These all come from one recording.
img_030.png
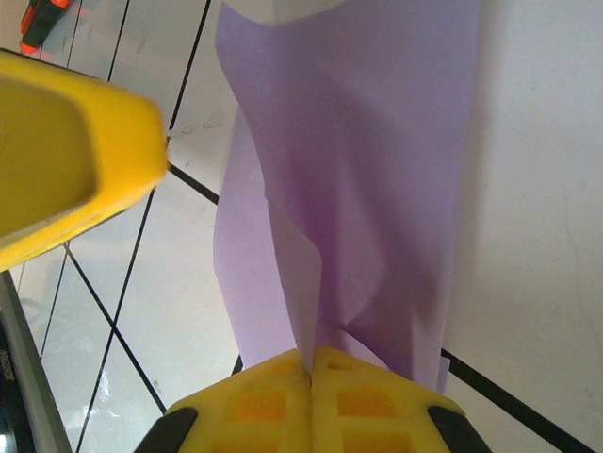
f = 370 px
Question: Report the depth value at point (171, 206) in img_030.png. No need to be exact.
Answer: It's about 180 millimetres away.

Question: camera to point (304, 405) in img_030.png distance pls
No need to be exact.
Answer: Approximately 64 millimetres.

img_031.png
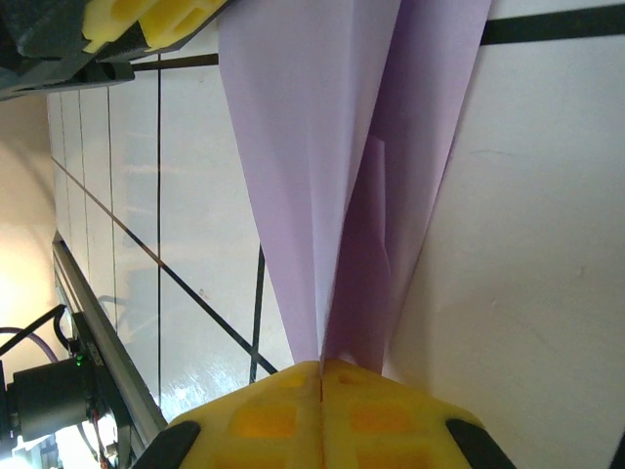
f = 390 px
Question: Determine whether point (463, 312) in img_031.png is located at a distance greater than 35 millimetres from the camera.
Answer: Yes.

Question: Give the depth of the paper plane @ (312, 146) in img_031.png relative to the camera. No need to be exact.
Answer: The paper plane @ (312, 146) in img_031.png sits about 101 millimetres away.

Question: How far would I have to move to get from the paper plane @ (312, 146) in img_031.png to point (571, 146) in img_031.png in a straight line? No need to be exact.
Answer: I get 59 millimetres.

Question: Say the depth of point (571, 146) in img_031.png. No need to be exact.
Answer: The camera is 58 millimetres from point (571, 146) in img_031.png.

